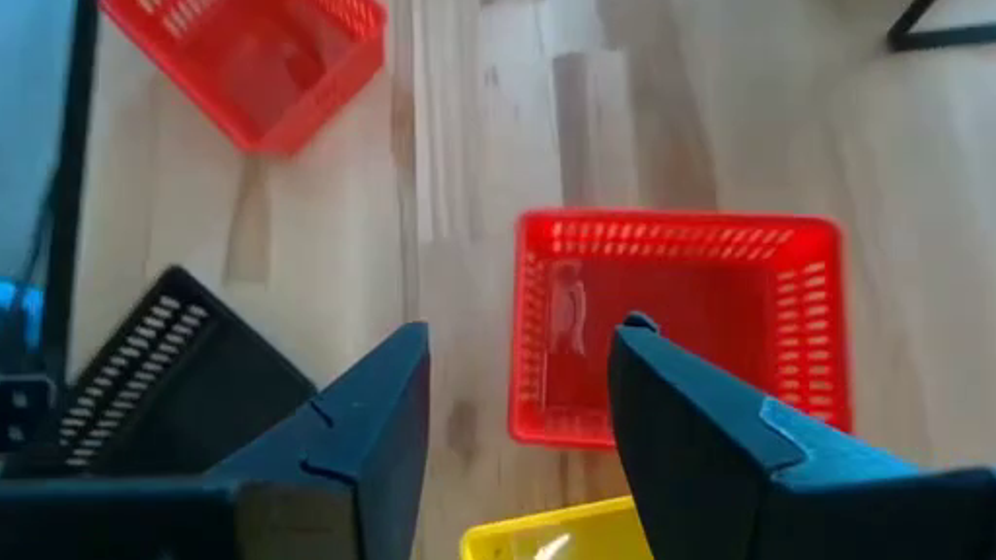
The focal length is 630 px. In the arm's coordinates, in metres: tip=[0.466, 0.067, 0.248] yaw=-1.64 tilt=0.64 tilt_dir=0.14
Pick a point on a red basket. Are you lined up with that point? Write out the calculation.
Red basket: pixel (242, 10)
Going straight down, the gripper lands at: (552, 389)
Offset right in the picture ≈ -0.199 m
Offset up in the picture ≈ 0.249 m
Picture right, in the arm's axes = (cos(yaw), sin(yaw)) = (cos(-1.64), sin(-1.64)) = (-0.069, -0.998)
Picture up, in the arm's axes = (-sin(yaw), cos(yaw)) = (0.998, -0.069)
Move = offset right × picture right + offset up × picture up = -0.199 × (-0.069, -0.998) + 0.249 × (0.998, -0.069) = (0.262, 0.181) m
Goal = tip + move = (0.466, 0.067) + (0.262, 0.181) = (0.728, 0.248) m
Distance to move = √(0.262² + 0.181²) = 0.318 m
Lined up (within 0.02 m)? 0.318 ≥ 0.02, so no
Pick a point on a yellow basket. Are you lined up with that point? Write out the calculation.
Yellow basket: pixel (574, 547)
Going straight down, the gripper lands at: (552, 389)
Offset right in the picture ≈ 0.009 m
Offset up in the picture ≈ -0.082 m
Picture right, in the arm's axes = (cos(yaw), sin(yaw)) = (cos(-1.64), sin(-1.64)) = (-0.069, -0.998)
Picture up, in the arm's axes = (-sin(yaw), cos(yaw)) = (0.998, -0.069)
Move = offset right × picture right + offset up × picture up = 0.009 × (-0.069, -0.998) + (-0.082) × (0.998, -0.069) = (-0.082, -0.003) m
Goal = tip + move = (0.466, 0.067) + (-0.082, -0.003) = (0.384, 0.064) m
Distance to move = √((-0.082)² + (-0.003)²) = 0.082 m
Lined up (within 0.02 m)? 0.082 ≥ 0.02, so no
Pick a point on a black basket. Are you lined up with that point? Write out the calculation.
Black basket: pixel (185, 389)
Going straight down, the gripper lands at: (552, 389)
Offset right in the picture ≈ -0.218 m
Offset up in the picture ≈ 0.000 m
Picture right, in the arm's axes = (cos(yaw), sin(yaw)) = (cos(-1.64), sin(-1.64)) = (-0.069, -0.998)
Picture up, in the arm's axes = (-sin(yaw), cos(yaw)) = (0.998, -0.069)
Move = offset right × picture right + offset up × picture up = -0.218 × (-0.069, -0.998) + 0.000 × (0.998, -0.069) = (0.015, 0.218) m
Goal = tip + move = (0.466, 0.067) + (0.015, 0.218) = (0.481, 0.285) m
Distance to move = √(0.015² + 0.218²) = 0.219 m
Lined up (within 0.02 m)? 0.219 ≥ 0.02, so no
